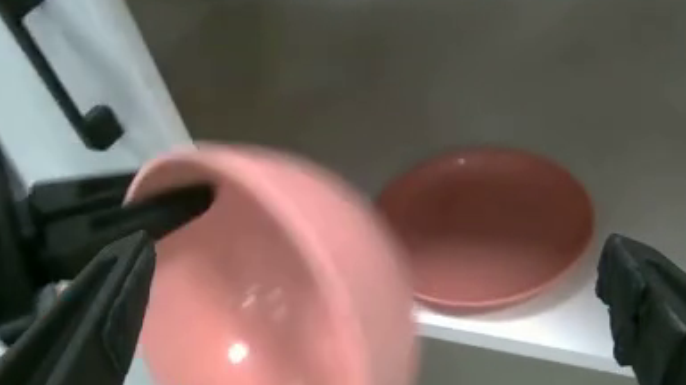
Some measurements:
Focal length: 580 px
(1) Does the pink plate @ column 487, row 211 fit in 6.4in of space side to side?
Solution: Yes
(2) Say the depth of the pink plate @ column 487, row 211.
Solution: About 417mm
